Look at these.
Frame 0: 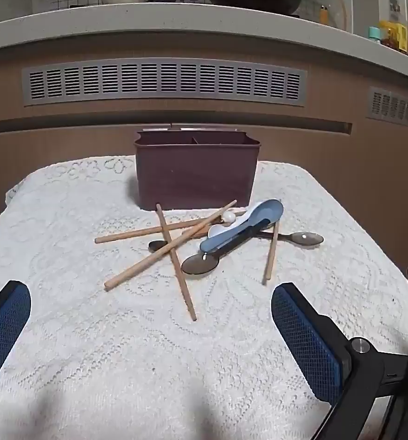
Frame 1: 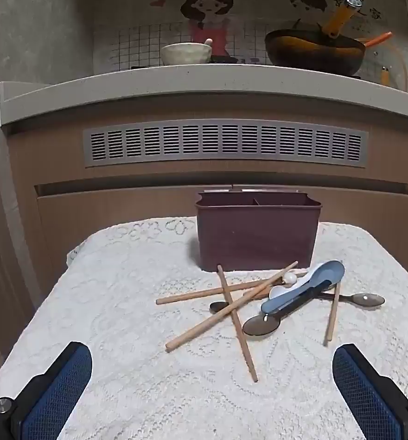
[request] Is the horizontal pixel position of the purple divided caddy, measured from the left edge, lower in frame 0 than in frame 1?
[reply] Yes.
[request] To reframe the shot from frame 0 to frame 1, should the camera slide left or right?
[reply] Left.
